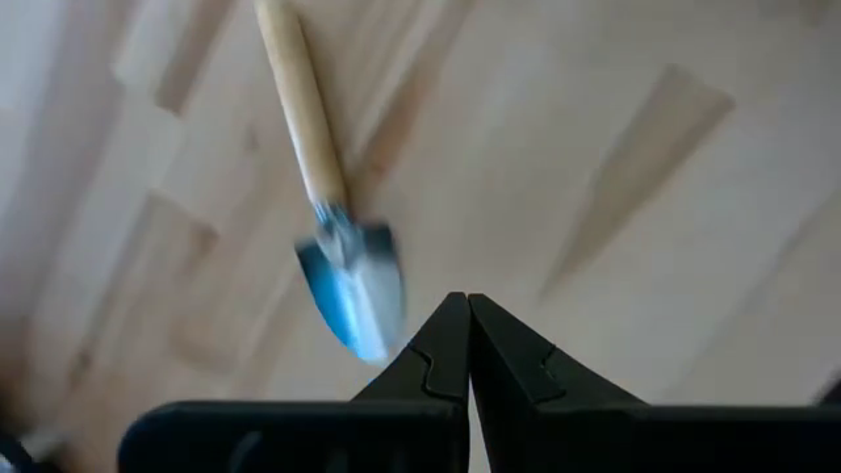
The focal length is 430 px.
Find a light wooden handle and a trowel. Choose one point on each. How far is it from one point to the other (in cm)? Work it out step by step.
Light wooden handle: pixel (284, 41), depth ~ 18.1 cm
Trowel: pixel (348, 256), depth ~ 19.8 cm
Gap across the image ~ 9.6 cm
Depth gap = 19.8 - 18.1 = 1.7 cm
Straight-line distance = sqrt(gap across the image**2 + depth gap**2) = sqrt(9.6**2 + 1.7**2) = 9.7 cm
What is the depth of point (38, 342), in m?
0.239
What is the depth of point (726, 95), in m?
0.171
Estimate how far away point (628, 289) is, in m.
0.188
